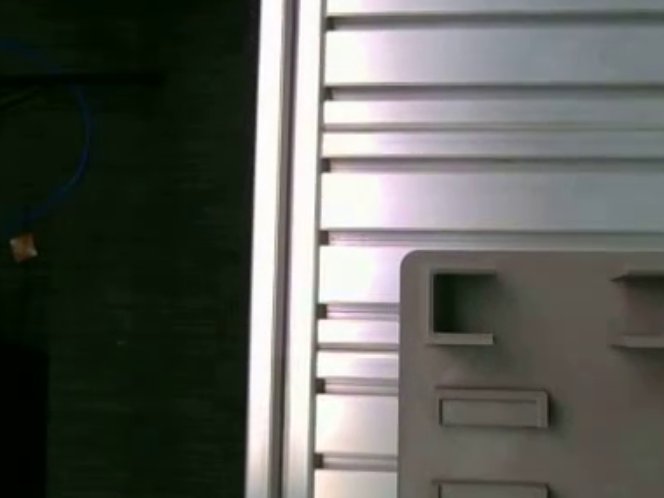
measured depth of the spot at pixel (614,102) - 35 cm
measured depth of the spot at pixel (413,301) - 36 cm
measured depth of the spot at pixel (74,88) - 144 cm
